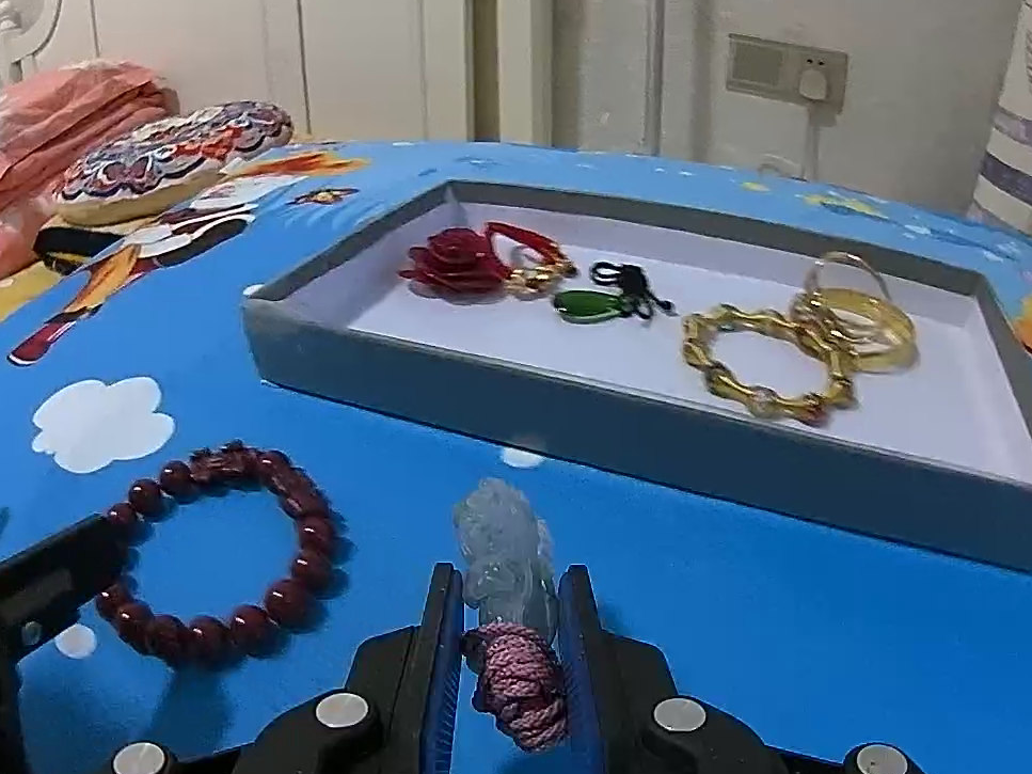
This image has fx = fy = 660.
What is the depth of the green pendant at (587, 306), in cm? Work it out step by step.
Real size ≈ 2.9 cm
Edge pixels: (554, 306), (622, 306)
Size in pixels = 622 - 554 = 68 px
Depth = focal length * real size / size in pixels = 660 * 2.9 / 68 = 28.1 cm
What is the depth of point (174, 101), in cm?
112.4
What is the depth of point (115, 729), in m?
0.13
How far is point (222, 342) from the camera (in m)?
0.28
